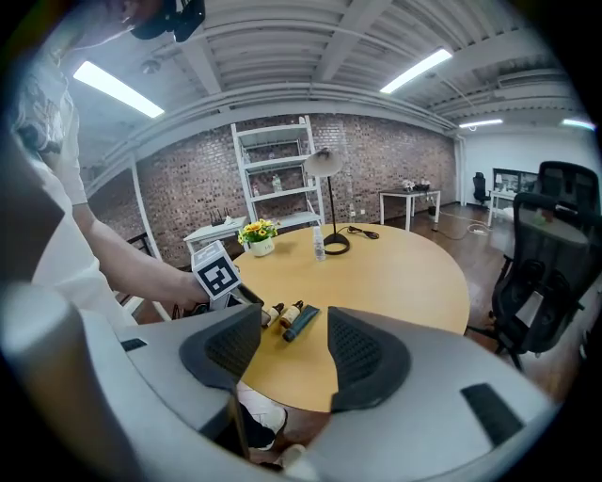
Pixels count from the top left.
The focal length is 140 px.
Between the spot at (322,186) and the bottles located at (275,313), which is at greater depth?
the spot at (322,186)
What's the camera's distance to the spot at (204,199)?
approximately 221 cm
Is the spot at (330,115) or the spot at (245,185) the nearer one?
the spot at (245,185)
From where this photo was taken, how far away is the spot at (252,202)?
approximately 232 cm
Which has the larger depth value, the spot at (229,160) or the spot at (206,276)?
the spot at (229,160)
